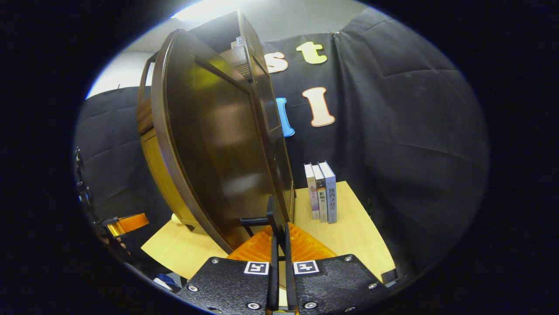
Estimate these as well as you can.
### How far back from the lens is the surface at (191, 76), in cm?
~7.5 centimeters

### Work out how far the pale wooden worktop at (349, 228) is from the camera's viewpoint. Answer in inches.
~16.0 inches

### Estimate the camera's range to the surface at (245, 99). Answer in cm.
~21.2 centimeters

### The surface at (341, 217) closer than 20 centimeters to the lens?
no

